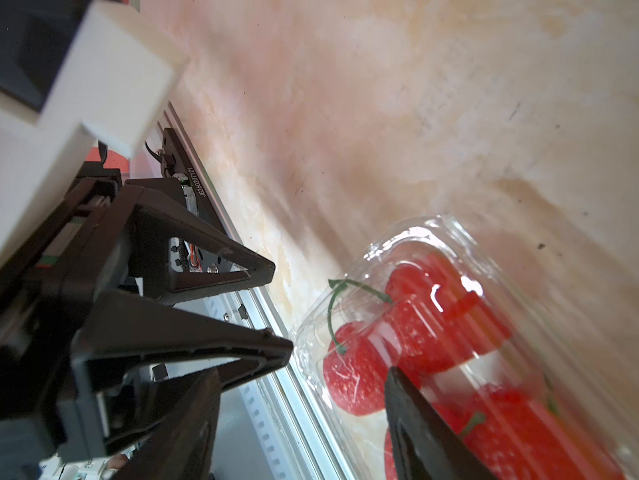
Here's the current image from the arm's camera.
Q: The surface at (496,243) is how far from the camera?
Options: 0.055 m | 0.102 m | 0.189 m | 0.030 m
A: 0.102 m
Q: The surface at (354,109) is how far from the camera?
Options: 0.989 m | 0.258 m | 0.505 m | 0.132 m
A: 0.132 m
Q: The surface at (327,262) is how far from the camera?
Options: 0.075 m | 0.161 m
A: 0.161 m
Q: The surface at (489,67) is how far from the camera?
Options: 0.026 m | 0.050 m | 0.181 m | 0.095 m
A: 0.095 m
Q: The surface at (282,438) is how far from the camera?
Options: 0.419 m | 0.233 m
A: 0.233 m
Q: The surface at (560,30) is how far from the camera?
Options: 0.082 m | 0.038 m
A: 0.082 m
